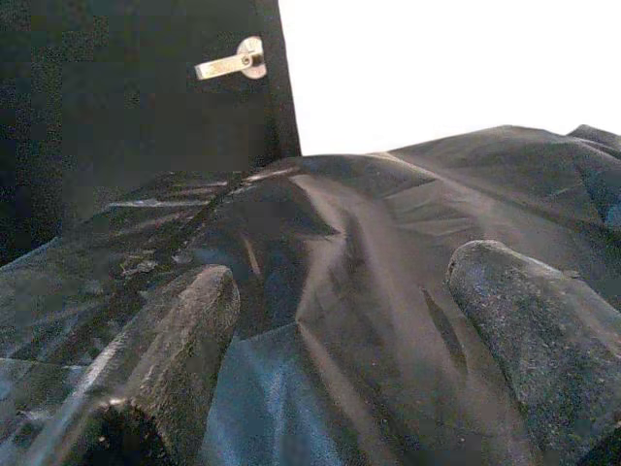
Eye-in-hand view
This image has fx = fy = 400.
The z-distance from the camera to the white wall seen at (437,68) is 55.2 centimetres.
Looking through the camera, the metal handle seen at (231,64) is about 67.1 centimetres away.
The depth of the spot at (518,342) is 7.5 centimetres.
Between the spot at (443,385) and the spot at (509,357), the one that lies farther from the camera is the spot at (443,385).
